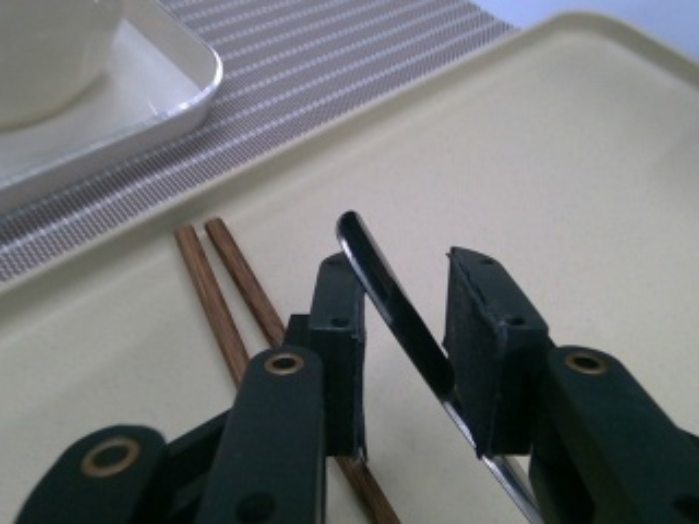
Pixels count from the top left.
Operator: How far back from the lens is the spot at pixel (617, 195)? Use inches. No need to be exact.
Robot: 8 in
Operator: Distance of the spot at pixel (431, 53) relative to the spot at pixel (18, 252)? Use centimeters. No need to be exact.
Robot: 21 cm
